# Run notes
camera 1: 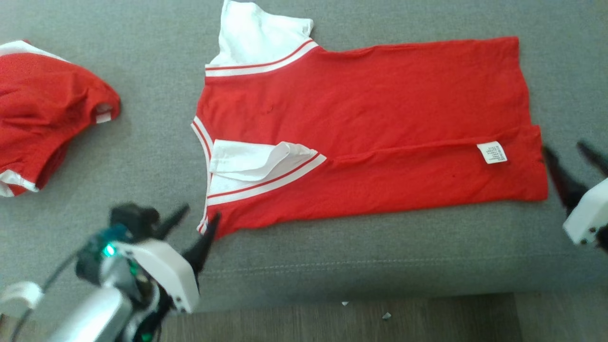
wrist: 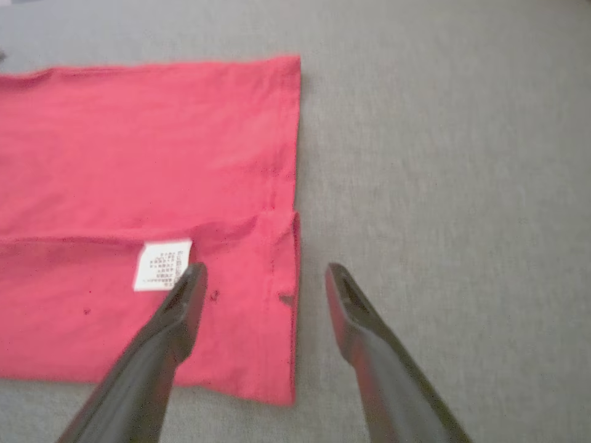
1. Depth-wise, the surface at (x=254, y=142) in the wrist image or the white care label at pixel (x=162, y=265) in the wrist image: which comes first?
The white care label at pixel (x=162, y=265) in the wrist image.
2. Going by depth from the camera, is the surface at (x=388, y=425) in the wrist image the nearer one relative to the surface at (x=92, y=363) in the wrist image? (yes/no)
Yes.
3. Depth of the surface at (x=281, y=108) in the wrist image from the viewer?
22.2 cm.
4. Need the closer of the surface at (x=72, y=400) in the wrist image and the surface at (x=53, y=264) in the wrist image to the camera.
The surface at (x=72, y=400) in the wrist image.
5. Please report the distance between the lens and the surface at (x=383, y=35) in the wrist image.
27.4 cm.
